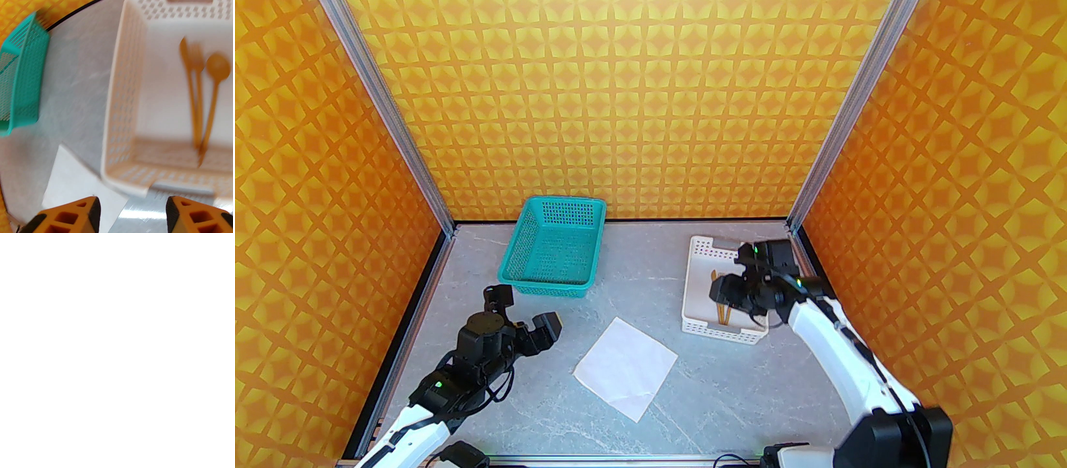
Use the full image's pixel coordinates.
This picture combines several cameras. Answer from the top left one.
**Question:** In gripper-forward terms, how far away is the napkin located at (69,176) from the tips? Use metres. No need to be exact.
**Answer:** Ignoring sideways offset, the napkin located at (69,176) is ahead of the fingertips along the approach axis by 0.17 metres.

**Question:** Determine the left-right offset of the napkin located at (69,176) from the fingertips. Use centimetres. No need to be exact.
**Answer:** Measured left/right from the fingertips, the napkin located at (69,176) sits 14 centimetres to the left.

